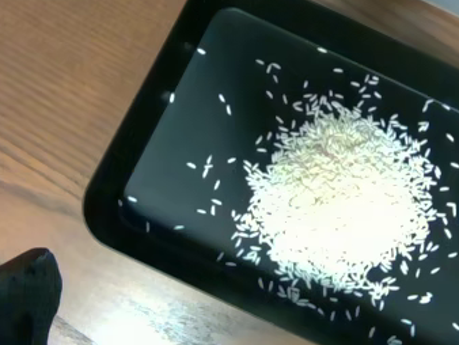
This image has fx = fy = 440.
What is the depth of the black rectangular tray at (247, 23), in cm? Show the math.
Physical size ≈ 19.8 cm
Edge pixels: (274, 322), (403, 45)
Apparent size = √((403 - 274)² + (322 - 45)²) = 306 px
Depth = focal length · physical size / apparent size = 440 · 19.8 / 306 = 28.5 cm
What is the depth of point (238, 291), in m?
0.279
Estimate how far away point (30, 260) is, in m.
0.084
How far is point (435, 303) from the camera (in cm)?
29.1
